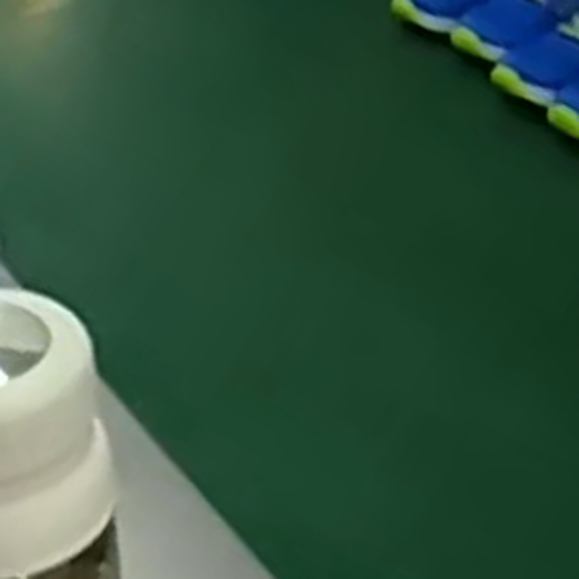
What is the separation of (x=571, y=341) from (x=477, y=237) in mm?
130

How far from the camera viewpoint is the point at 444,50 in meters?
1.311

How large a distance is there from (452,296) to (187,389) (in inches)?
7.30

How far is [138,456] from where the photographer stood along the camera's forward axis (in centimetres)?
81.5

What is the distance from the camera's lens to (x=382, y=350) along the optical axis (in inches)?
36.31

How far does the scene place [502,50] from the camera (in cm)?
125.0

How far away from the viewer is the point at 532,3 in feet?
4.203

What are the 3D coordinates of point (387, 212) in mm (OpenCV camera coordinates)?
(70, -55, 1045)

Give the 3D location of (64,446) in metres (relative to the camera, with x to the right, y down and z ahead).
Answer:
(-0.085, 0.059, 0.538)

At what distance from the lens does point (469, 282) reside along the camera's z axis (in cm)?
98.9

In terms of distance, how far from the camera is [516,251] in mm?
1031

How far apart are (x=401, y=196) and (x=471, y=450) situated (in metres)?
0.261

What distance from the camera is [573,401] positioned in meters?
0.872

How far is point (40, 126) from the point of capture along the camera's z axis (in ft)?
4.325

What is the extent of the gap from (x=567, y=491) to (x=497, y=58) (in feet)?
1.707

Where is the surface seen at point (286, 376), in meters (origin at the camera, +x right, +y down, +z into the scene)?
(-0.002, 0.057, 0.938)
